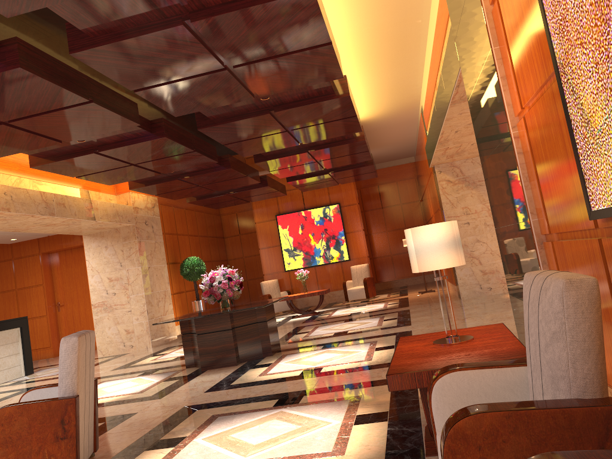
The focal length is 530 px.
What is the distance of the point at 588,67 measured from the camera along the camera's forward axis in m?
2.08

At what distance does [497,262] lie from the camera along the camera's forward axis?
10.4 metres

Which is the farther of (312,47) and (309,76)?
(309,76)

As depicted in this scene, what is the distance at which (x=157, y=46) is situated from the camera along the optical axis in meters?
4.69

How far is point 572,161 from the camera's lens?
2610mm

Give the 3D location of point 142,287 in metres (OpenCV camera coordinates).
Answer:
(-3.61, 1.75, 11.68)

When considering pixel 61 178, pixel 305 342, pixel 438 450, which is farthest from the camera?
pixel 61 178

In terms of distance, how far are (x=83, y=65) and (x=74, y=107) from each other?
129cm

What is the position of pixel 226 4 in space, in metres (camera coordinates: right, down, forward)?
(-0.65, -1.66, 4.32)

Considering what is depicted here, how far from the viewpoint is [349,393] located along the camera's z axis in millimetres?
4624

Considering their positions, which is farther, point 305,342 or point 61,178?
point 61,178

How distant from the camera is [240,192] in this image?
13268 millimetres

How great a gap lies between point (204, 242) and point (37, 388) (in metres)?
12.7

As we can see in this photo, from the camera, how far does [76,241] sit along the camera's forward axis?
13515 mm

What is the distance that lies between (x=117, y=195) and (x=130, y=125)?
569 centimetres

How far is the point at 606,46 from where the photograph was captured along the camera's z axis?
6.20 ft

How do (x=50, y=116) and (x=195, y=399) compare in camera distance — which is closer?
(x=195, y=399)

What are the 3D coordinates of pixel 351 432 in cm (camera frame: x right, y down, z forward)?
(31, 151, 357)

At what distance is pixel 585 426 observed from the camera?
1.62 metres

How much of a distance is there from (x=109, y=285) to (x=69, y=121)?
6.49 m

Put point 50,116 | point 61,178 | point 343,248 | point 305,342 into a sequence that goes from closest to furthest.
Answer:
point 50,116
point 305,342
point 61,178
point 343,248

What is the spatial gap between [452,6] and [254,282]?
14564mm

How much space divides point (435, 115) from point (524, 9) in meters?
5.01
